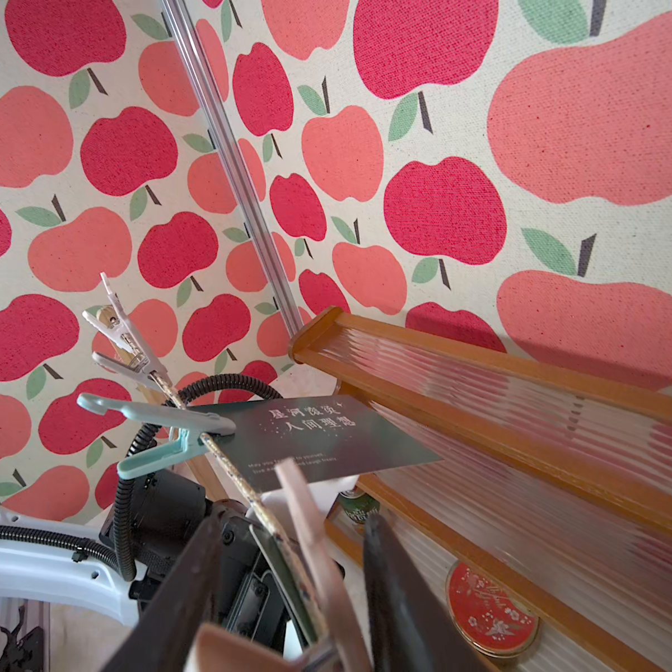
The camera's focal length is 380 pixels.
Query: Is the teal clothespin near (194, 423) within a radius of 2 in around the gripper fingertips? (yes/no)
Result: no
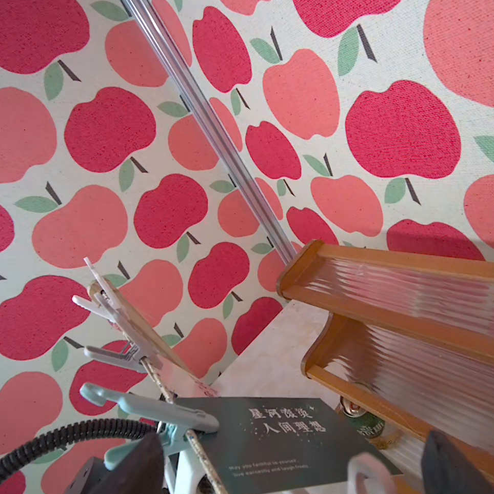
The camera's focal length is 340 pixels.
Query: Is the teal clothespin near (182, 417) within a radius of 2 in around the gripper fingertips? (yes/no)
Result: no
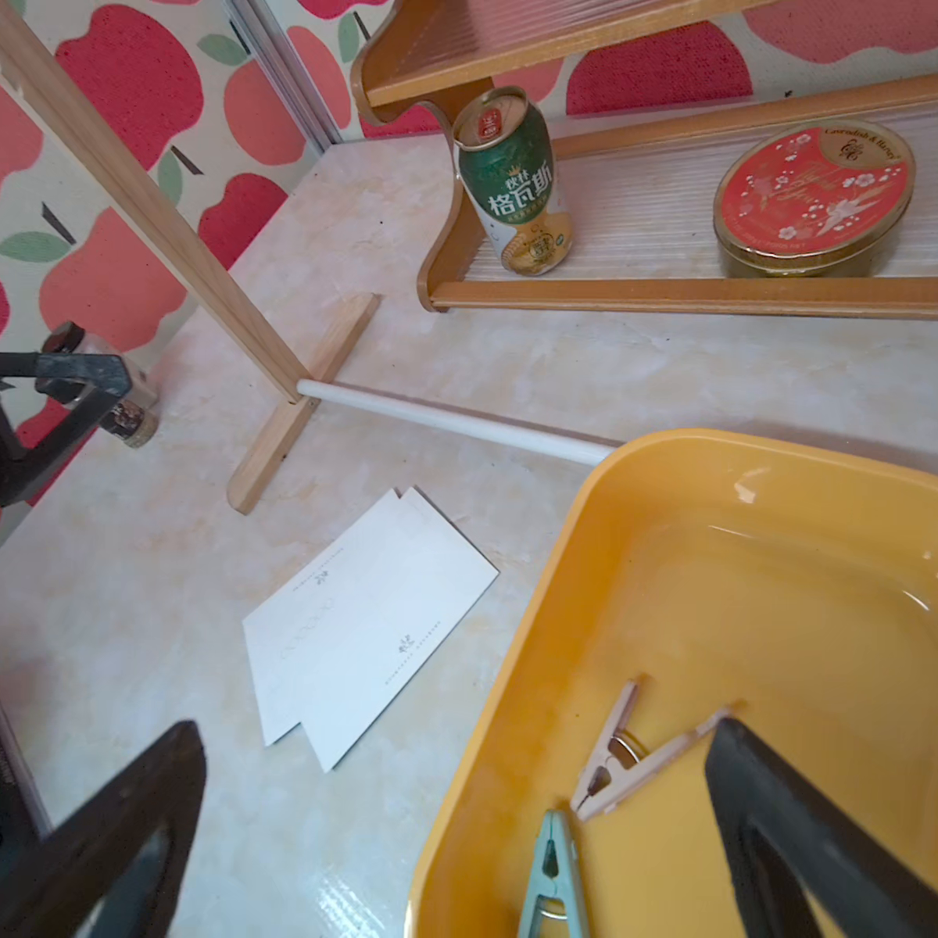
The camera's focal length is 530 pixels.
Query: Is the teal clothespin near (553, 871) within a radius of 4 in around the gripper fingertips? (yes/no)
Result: no
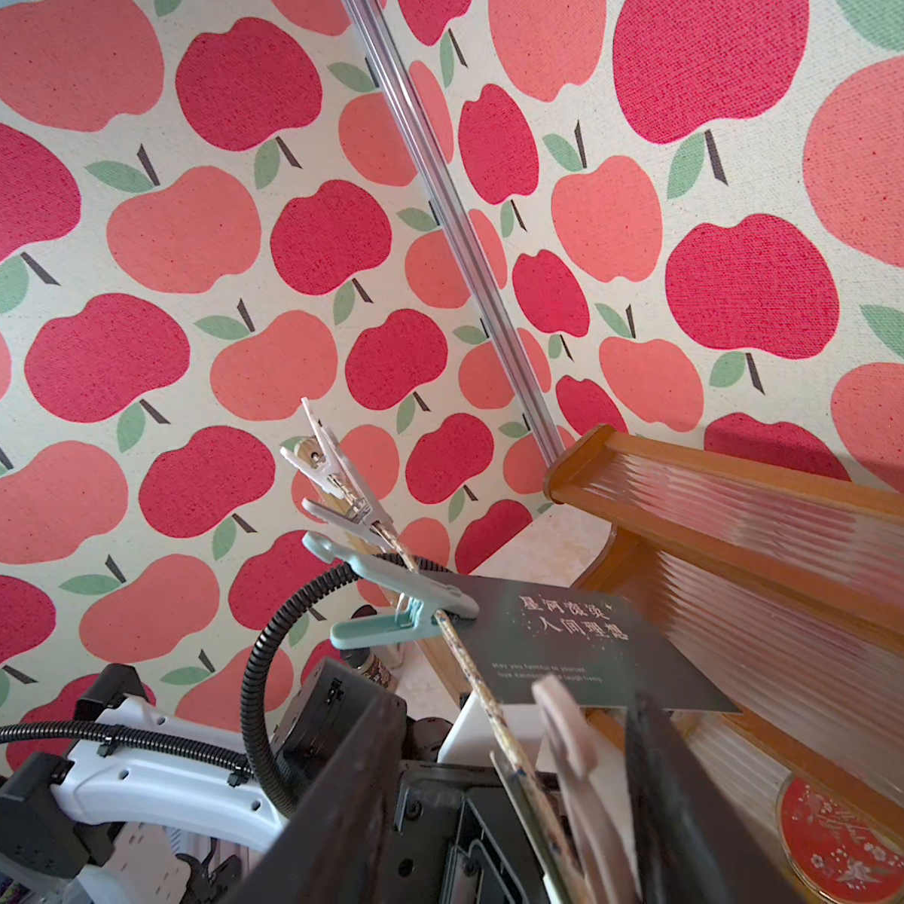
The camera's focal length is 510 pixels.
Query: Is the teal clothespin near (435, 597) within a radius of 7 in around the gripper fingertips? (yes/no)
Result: yes
